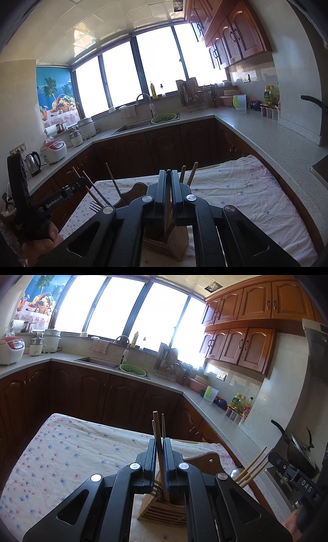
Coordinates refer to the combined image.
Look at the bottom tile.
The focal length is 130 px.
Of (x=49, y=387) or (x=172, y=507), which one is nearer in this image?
(x=172, y=507)

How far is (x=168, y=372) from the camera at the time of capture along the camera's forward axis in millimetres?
1498

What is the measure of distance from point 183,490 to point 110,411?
49.02 inches

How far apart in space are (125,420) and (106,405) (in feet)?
0.829

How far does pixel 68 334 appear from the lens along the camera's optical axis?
1277mm

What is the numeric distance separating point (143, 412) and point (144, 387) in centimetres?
26.0

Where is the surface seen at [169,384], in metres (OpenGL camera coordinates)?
(0.128, 0.277, -1.356)

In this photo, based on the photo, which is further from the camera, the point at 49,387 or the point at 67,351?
the point at 67,351

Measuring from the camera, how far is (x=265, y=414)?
62.8 cm

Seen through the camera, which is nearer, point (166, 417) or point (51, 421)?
point (51, 421)

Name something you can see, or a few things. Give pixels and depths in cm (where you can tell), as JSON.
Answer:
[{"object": "brown chopstick", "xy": [159, 439]}, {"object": "cloth-covered table", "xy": [72, 455], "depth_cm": 26.3}, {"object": "pan", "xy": [297, 454]}, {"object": "wooden utensil holder", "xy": [164, 511], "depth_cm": 15.4}]

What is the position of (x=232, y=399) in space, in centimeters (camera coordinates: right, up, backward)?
(77.5, 10.2, -113.7)

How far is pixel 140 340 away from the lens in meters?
1.516

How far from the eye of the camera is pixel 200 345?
1598 mm

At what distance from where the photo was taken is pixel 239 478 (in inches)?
6.73

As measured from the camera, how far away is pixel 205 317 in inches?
52.93

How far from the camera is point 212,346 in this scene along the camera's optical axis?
131.3 cm

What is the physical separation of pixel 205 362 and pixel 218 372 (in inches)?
15.01
